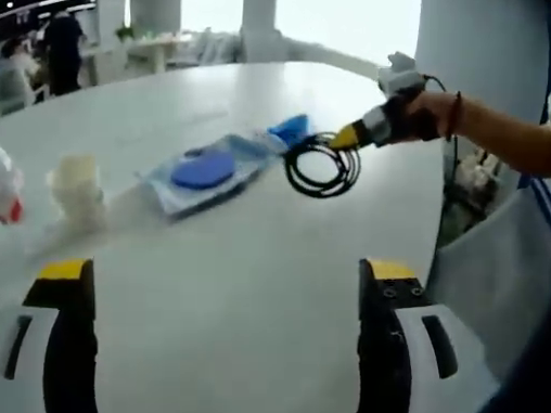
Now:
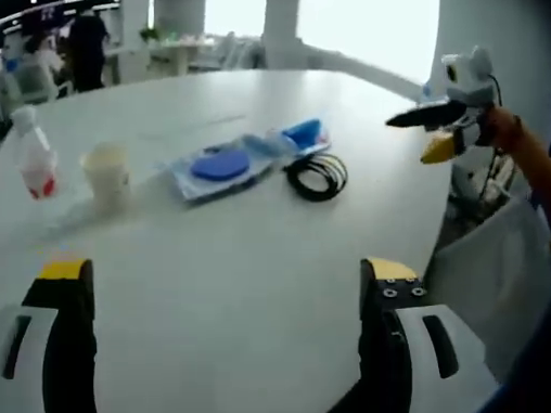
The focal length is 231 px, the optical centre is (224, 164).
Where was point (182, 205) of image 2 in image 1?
[164, 220]
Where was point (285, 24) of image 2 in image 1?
[264, 17]
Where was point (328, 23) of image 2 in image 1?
[306, 14]
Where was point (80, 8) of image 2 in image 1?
[55, 10]
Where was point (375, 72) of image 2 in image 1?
[356, 62]
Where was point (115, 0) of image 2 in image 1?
[91, 0]
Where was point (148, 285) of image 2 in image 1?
[134, 315]
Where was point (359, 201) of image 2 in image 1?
[353, 198]
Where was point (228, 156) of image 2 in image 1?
[211, 160]
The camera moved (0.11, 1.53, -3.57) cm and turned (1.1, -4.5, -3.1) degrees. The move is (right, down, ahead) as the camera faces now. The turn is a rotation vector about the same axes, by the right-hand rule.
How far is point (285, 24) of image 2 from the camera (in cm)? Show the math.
Same point in image 1: (264, 17)
Lens distortion: too large to triangulate
Depth by eye: about 256.8 cm
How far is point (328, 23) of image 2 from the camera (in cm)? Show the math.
Same point in image 1: (306, 14)
Lens distortion: too large to triangulate
Depth by eye: about 212.0 cm
